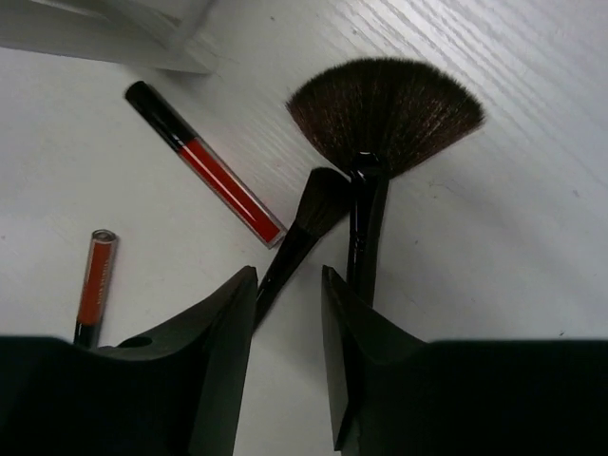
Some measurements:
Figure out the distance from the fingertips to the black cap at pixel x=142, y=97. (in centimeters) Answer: 11.5 cm.
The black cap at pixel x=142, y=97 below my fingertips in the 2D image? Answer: No.
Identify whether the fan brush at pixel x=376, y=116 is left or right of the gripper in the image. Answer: Right.
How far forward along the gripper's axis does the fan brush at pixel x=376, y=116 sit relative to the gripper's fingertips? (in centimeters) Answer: 6.1 cm.
